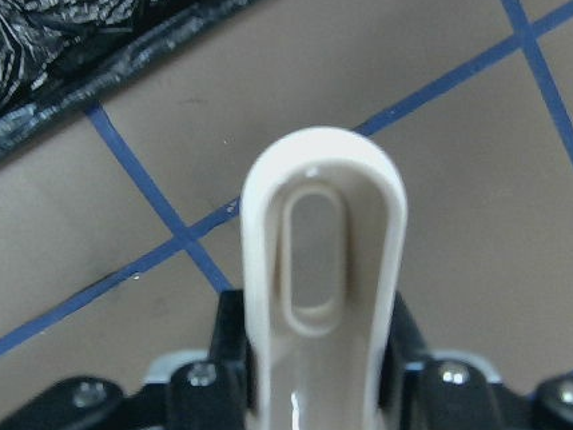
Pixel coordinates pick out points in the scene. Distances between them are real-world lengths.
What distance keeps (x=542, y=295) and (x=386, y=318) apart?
0.323 metres

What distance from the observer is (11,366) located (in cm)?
39.6

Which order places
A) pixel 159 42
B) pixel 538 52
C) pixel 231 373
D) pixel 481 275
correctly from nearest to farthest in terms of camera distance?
pixel 231 373 → pixel 159 42 → pixel 538 52 → pixel 481 275

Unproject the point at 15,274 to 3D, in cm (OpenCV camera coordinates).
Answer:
(-16.5, 3.6, 37.2)

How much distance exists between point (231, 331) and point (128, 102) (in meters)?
0.247

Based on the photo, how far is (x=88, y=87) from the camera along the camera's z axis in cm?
34.7

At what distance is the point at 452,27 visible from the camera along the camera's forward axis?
35.9 cm

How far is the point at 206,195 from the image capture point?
1.220ft

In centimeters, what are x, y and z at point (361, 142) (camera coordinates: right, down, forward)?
(1.5, -1.5, 12.8)

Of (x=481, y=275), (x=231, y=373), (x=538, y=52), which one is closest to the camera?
(x=231, y=373)

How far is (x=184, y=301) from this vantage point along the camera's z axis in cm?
39.5

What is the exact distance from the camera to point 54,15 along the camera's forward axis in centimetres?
33.0

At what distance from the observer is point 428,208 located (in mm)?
393

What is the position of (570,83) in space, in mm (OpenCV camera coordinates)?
(173, -80, 380)

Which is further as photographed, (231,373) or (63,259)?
(63,259)

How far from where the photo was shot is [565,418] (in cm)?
10.4

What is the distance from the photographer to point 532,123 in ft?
1.263

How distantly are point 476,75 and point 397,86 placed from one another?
0.049 m

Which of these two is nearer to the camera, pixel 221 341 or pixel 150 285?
pixel 221 341

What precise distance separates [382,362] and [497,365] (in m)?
0.327

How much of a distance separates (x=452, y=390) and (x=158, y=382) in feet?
0.170

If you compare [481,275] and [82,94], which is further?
[481,275]

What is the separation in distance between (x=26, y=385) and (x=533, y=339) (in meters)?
0.342
